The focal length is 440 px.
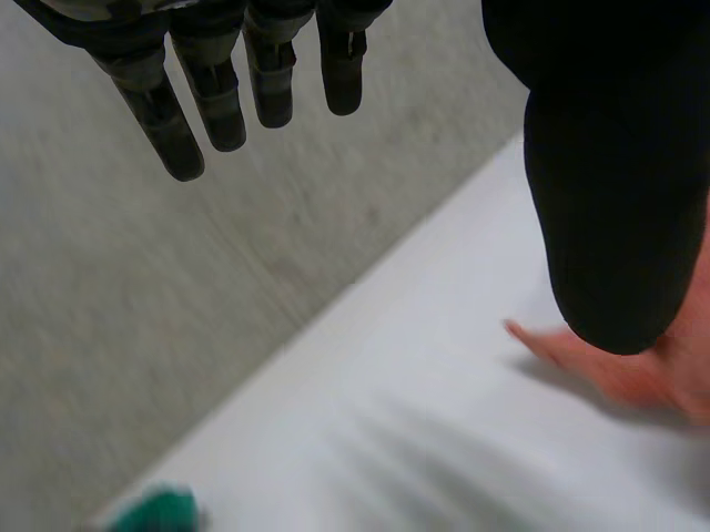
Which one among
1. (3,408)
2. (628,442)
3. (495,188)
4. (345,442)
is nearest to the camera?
(628,442)

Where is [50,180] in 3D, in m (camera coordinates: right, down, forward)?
(-0.390, -0.115, 0.551)

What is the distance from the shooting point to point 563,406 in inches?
10.18

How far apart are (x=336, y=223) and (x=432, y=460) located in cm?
48.9

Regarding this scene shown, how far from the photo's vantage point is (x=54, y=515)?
1.809ft

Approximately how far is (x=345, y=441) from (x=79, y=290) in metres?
0.422

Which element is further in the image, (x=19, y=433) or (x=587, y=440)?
(x=19, y=433)

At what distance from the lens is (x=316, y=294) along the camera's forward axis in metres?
0.709

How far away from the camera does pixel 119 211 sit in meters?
0.585

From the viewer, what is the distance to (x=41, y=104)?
0.547 meters

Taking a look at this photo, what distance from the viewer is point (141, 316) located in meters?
0.596

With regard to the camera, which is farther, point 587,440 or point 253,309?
point 253,309

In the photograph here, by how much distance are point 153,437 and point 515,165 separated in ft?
2.269

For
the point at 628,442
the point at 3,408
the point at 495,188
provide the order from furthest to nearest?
1. the point at 495,188
2. the point at 3,408
3. the point at 628,442

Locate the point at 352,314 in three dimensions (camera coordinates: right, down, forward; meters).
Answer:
(-0.005, 0.062, 0.611)

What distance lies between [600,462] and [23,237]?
2.104 feet

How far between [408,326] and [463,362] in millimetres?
115

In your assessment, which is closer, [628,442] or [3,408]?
[628,442]

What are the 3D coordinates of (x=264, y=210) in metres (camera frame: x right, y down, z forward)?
(-0.141, -0.092, 0.672)

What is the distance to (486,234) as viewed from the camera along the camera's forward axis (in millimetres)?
547

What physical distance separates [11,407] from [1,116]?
35.8 cm

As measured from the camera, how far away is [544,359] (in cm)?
29.8

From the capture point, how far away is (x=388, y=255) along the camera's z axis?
748 millimetres
